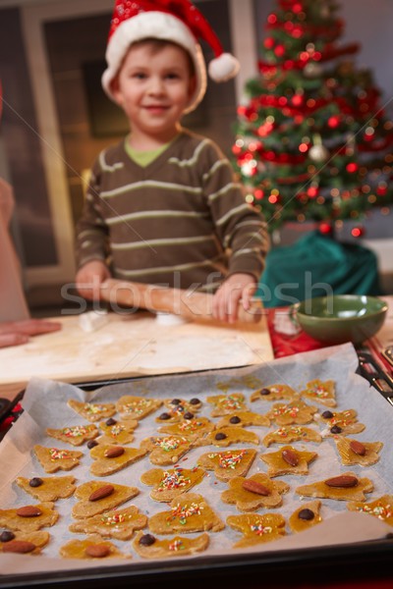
More than 11 feet between the camera and the white fur trim on hat @ 156,31?
no
Find the distance between the point at 71,499 and the camera. Roughly is fine.
around 4 feet
Camera-to-striped sweater range? Roughly is fine.
around 5 feet
Find the distance between the rolling pin and the camera. Roughly is fine.
around 5 feet
Camera-to-green ceramic bowl range? Roughly is fine.
around 5 feet
